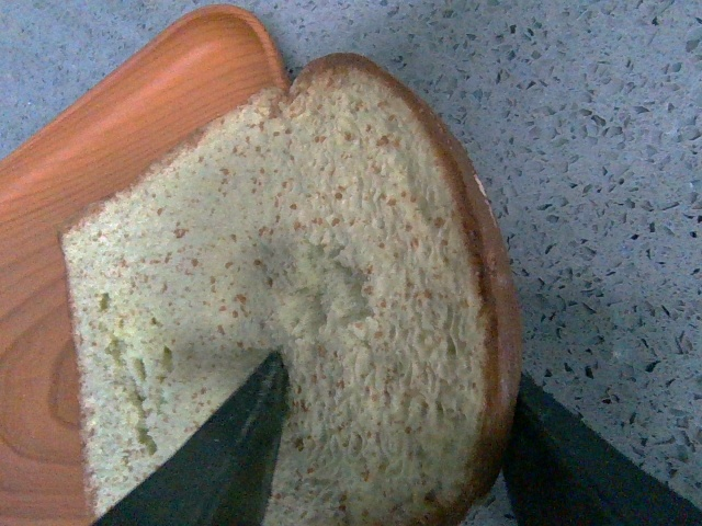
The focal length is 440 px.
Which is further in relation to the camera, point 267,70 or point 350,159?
point 267,70

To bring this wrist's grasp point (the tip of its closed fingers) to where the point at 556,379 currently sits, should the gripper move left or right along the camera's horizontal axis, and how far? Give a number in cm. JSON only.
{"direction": "right", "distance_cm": 4.0}

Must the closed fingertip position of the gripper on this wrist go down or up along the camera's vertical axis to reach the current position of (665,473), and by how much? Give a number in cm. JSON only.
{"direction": "down", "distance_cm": 2.1}

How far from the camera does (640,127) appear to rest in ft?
0.333

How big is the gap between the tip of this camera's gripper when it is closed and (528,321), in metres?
0.037

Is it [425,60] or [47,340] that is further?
[47,340]

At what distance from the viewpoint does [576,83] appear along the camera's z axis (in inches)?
4.27

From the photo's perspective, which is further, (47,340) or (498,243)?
(47,340)

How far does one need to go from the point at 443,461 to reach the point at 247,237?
0.220 ft

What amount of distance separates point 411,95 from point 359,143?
14 millimetres

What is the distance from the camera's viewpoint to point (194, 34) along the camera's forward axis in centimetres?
15.5

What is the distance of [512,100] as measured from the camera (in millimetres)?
114

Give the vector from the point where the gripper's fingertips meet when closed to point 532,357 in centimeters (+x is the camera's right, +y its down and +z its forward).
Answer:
(3.6, -0.1, 0.4)

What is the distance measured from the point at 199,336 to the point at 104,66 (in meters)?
0.146

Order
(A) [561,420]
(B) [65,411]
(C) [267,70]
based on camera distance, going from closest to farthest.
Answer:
(A) [561,420]
(C) [267,70]
(B) [65,411]

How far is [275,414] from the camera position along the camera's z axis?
9.1cm

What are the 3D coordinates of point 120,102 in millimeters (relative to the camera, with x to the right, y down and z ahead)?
(-92, -66, 172)

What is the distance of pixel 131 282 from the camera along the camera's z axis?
13.2 cm

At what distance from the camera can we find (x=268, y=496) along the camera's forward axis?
90 mm

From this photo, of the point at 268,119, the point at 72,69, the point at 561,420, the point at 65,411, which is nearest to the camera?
the point at 561,420

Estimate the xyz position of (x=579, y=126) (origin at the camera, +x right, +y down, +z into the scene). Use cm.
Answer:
(5.6, -3.5, 10.7)

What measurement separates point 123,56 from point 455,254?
0.594 ft

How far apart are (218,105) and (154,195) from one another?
0.046m

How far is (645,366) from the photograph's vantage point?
95 millimetres

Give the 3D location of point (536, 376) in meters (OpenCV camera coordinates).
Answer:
(0.044, 0.026, 0.104)

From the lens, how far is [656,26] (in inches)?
4.05

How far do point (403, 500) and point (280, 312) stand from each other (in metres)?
0.046
